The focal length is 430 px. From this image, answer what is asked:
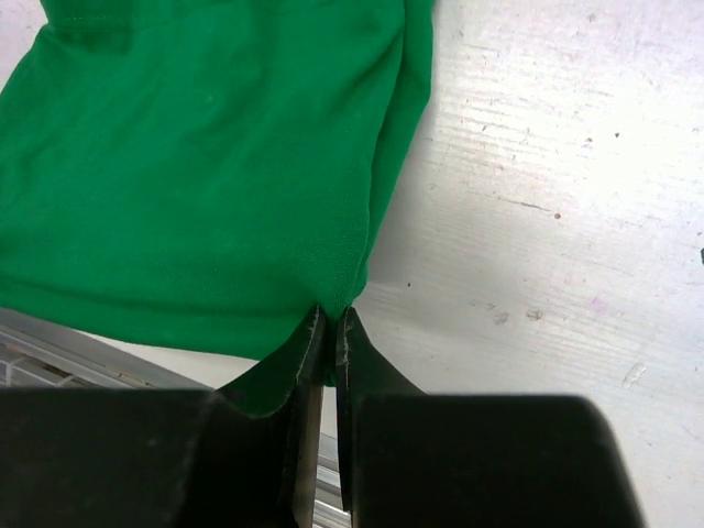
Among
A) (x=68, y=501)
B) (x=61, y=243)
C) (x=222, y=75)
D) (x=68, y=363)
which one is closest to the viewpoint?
(x=68, y=501)

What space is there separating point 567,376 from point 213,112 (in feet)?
0.719

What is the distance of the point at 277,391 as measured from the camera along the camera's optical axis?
79mm

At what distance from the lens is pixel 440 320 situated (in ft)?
0.726

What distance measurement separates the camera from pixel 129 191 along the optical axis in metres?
0.233

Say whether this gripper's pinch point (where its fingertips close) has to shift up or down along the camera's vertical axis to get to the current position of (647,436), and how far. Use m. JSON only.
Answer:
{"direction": "down", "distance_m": 0.062}

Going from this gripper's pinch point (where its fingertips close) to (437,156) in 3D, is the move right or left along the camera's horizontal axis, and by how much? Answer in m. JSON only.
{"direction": "right", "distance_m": 0.047}

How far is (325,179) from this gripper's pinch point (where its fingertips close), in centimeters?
8.1

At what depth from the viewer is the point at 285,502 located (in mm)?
60

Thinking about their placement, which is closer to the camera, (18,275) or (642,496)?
(642,496)

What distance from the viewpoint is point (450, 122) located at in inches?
7.97

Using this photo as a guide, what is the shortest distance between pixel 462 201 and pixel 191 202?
0.454 ft

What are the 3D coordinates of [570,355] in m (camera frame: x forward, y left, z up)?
(0.206, -0.105, -0.041)

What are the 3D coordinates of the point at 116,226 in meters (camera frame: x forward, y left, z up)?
(0.233, 0.129, 0.024)

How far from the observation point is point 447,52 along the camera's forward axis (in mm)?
197

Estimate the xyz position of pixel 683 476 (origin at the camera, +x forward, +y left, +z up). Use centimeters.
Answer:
(20.1, -15.6, -9.7)

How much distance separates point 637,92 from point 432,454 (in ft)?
0.676

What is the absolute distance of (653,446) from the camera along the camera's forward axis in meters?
0.202

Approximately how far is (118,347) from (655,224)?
320 mm

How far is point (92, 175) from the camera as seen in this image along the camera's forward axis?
0.780 feet

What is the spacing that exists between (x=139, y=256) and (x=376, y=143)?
140 millimetres

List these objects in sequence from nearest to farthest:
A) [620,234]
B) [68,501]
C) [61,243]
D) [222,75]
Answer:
[68,501] < [620,234] < [222,75] < [61,243]

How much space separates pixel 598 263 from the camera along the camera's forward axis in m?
0.195

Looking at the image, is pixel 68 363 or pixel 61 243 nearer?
pixel 61 243

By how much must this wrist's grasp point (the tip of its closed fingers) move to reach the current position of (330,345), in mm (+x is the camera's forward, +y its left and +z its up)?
(-42, -1, -2)

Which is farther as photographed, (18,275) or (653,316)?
(18,275)

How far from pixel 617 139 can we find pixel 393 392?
6.67 inches
